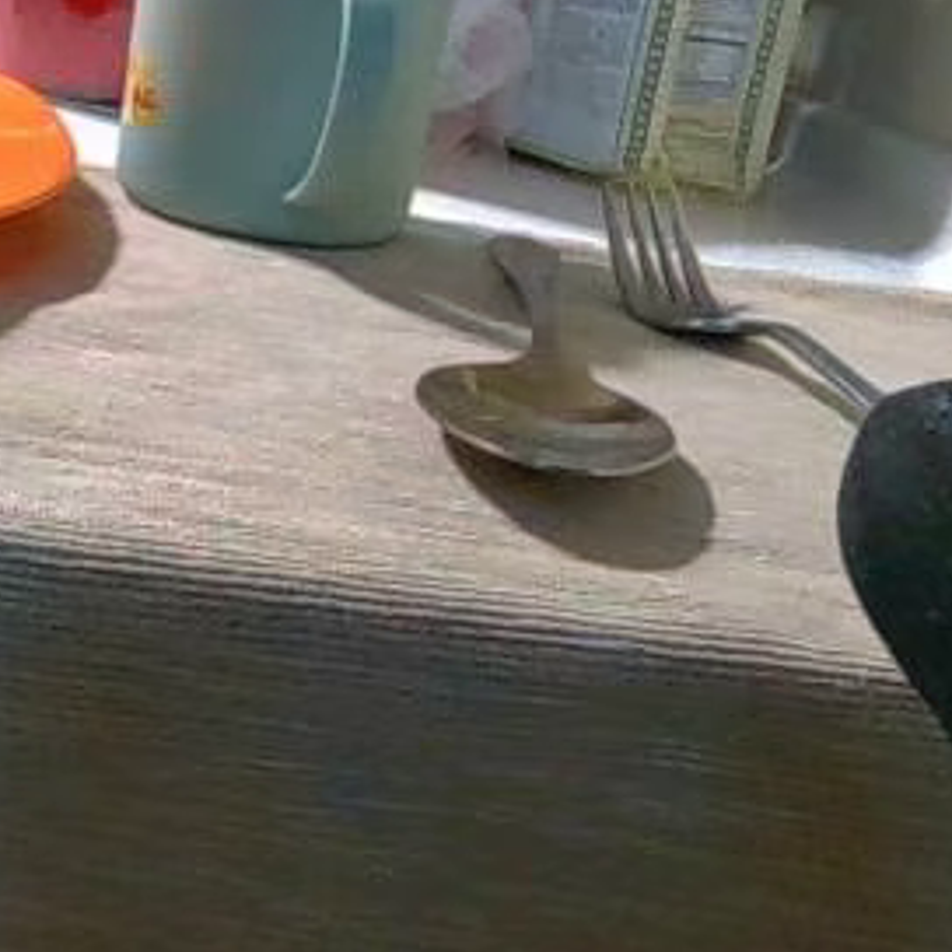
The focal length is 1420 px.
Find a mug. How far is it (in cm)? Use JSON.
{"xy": [288, 36], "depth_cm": 32.6}
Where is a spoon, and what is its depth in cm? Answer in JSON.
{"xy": [530, 411], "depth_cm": 22.7}
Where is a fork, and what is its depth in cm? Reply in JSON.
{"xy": [670, 295], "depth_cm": 34.4}
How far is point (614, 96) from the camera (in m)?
0.506
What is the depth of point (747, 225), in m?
0.487
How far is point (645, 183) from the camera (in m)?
0.513
